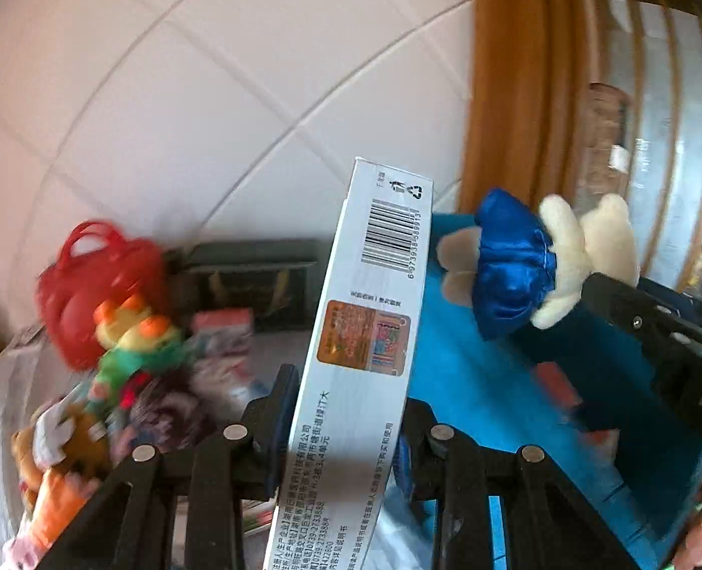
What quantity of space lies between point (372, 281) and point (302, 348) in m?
0.552

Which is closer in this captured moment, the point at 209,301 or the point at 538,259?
the point at 538,259

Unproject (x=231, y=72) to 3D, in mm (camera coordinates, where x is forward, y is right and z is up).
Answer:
(496, -242, 448)

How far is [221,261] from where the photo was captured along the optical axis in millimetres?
572

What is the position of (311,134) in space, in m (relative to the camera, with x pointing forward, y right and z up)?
(0.628, -0.085, 0.338)

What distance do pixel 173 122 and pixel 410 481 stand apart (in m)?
0.702

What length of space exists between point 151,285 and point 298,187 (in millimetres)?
387

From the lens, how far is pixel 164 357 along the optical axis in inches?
15.42

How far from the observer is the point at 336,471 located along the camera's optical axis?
0.074 meters

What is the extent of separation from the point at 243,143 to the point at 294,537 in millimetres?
679

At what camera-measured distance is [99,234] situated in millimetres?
429

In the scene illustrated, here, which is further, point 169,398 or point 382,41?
point 382,41

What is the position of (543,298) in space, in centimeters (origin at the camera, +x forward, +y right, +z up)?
(11.7, 8.5, -0.5)

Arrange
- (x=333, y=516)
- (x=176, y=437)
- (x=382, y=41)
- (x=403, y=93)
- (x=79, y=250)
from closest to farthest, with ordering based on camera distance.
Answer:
(x=333, y=516) < (x=176, y=437) < (x=79, y=250) < (x=382, y=41) < (x=403, y=93)

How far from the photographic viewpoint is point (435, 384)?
25.7 cm

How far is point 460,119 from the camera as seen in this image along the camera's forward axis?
28.37 inches

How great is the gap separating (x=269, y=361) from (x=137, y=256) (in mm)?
328

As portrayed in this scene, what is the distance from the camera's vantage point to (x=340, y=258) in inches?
3.59

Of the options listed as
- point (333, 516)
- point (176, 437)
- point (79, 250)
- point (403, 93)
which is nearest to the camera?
point (333, 516)

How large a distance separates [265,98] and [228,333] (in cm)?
49.6

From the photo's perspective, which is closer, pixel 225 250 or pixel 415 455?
pixel 415 455

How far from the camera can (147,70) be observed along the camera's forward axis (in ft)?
1.376

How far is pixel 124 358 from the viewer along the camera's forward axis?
14.12 inches
